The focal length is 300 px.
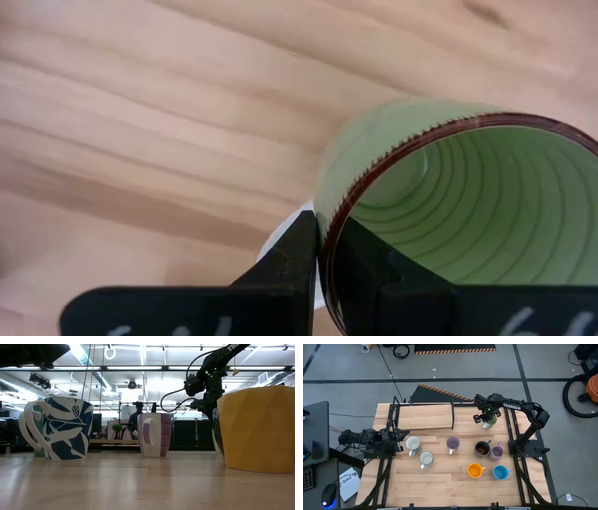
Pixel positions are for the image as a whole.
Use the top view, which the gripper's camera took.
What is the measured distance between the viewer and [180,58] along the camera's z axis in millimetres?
173

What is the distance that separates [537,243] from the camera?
11.2cm

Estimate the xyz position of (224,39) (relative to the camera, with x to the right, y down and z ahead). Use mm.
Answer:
(-41, -73, 168)

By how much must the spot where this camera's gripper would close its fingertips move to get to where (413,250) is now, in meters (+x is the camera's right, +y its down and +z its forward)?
(0.042, 0.018, 0.027)

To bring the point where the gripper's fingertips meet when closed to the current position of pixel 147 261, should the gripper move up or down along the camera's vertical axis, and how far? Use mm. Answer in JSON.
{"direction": "down", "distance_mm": 49}

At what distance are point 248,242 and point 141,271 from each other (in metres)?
0.09

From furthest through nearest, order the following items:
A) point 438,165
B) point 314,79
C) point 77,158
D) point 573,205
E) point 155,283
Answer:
point 155,283
point 77,158
point 314,79
point 438,165
point 573,205

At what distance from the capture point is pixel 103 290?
35 mm

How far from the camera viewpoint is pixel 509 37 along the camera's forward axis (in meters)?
0.16

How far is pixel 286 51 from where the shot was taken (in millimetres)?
169

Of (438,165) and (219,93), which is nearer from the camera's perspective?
(438,165)

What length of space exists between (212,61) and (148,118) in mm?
54

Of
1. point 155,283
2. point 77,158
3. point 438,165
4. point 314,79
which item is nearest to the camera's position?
point 438,165

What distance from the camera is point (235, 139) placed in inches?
7.39

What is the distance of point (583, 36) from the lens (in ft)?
0.52

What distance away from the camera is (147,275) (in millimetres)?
227

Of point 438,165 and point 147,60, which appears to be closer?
point 438,165

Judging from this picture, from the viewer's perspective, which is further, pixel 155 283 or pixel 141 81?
pixel 155 283

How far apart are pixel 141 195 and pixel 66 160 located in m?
0.05

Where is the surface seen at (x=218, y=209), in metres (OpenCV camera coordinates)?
(-0.054, 0.027, 0.205)

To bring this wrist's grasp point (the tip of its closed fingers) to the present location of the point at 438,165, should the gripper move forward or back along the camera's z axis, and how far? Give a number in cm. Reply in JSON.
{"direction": "forward", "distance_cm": 4.3}

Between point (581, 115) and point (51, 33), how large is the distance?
0.31 meters

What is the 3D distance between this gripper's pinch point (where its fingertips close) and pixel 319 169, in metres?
0.08

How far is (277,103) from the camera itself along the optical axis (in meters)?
0.18

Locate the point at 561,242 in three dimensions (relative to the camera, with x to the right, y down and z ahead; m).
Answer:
(0.094, 0.026, 0.106)

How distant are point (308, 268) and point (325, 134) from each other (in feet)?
0.42

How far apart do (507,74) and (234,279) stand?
219 mm
